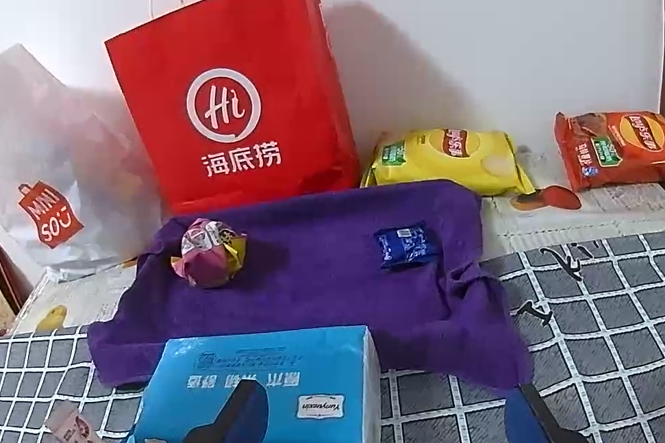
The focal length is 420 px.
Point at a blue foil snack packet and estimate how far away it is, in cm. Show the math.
Pixel: (409, 244)
Endpoints: (381, 250), (435, 240)
Span in pixels = √((435 − 381)² + (250 − 240)²) = 55 px
Real span ≈ 5.2 cm
Distance from the camera = focal length × real span ÷ span in pixels = 420 × 5.2 ÷ 55 = 39.7 cm
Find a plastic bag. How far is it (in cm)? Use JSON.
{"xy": [62, 170], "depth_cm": 36.3}
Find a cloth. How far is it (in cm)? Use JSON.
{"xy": [309, 269], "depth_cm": 39.9}
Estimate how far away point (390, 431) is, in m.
0.27
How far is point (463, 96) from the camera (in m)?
0.50
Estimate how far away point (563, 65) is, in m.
0.47
